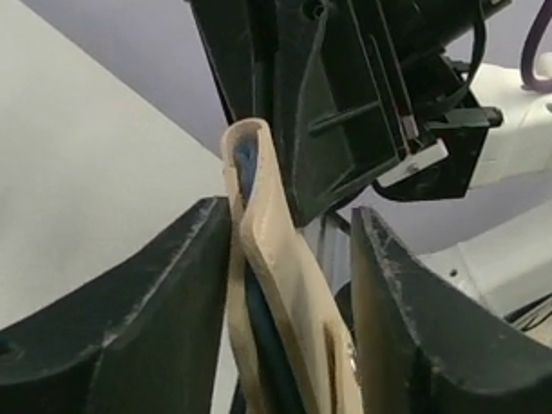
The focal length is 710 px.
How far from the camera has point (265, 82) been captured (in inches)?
9.27

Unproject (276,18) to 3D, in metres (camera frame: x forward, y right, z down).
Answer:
(0.247, 0.000, -0.067)

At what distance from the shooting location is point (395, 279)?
10.0 cm

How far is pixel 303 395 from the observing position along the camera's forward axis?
13.8 centimetres

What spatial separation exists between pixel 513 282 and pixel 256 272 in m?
0.411

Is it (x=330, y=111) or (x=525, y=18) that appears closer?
(x=330, y=111)

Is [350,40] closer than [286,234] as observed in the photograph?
No

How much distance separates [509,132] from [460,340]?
0.331 meters

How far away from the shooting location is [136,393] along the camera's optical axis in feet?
0.242

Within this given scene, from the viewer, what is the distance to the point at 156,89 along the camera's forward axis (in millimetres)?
807

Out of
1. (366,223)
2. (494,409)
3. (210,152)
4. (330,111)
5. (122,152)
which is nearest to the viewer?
(494,409)

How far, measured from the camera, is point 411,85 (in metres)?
0.364

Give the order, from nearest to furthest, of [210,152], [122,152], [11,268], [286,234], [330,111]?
[286,234]
[330,111]
[11,268]
[122,152]
[210,152]

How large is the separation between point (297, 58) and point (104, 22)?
1.952 feet

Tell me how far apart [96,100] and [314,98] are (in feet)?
1.705

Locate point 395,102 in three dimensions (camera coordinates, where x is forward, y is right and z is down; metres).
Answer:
(0.275, 0.047, -0.041)

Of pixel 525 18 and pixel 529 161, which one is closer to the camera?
pixel 529 161

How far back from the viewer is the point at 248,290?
0.138 meters

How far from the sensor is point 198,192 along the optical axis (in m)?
0.728

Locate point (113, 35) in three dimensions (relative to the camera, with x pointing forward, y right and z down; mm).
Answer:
(778, -179, -189)

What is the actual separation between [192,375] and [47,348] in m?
0.031

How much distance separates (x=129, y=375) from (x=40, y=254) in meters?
0.491

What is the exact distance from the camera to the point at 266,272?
0.136 meters
